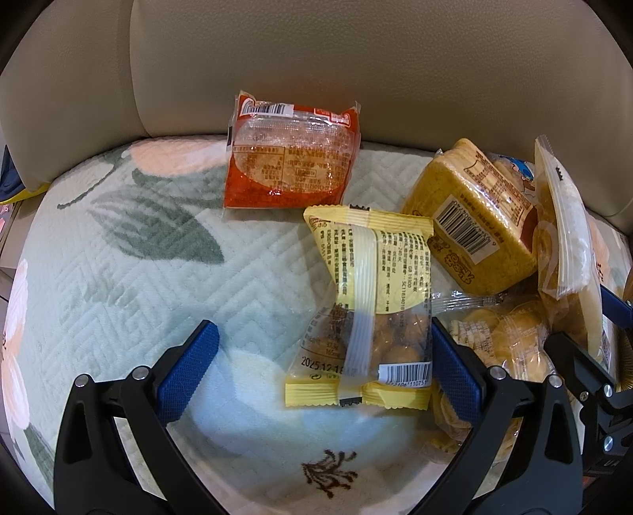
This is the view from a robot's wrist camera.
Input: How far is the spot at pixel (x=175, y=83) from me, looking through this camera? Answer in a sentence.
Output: I'd say 110 mm.
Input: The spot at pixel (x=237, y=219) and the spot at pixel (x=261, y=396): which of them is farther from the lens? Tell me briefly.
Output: Probably the spot at pixel (x=237, y=219).
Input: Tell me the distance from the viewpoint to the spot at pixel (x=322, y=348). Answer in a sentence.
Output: I'd estimate 94 mm.
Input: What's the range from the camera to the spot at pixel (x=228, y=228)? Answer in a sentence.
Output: Its depth is about 130 mm.
